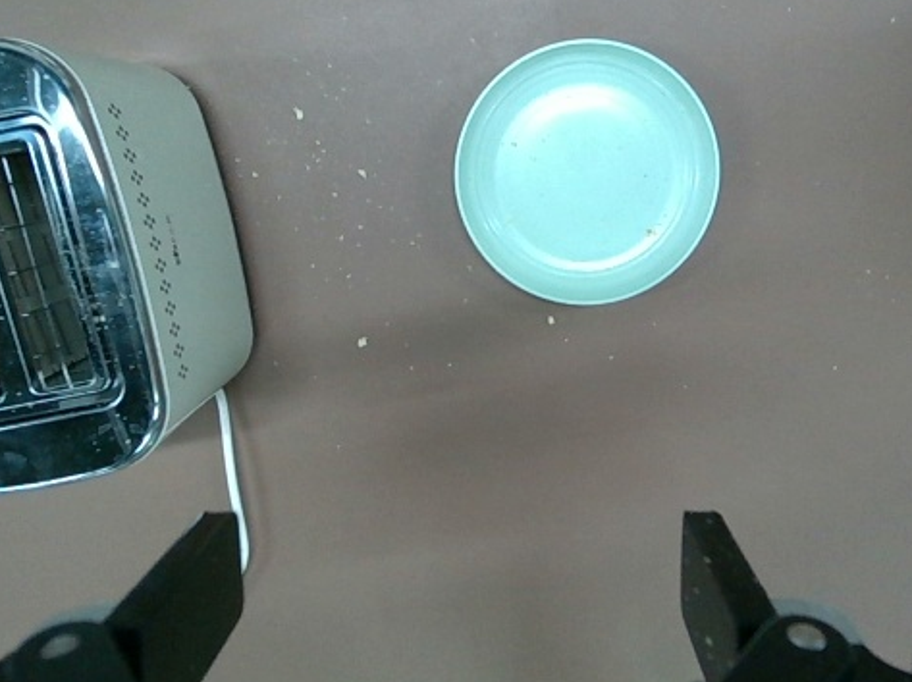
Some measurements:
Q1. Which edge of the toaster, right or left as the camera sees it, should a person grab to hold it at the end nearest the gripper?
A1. right

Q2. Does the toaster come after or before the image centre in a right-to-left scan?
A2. after

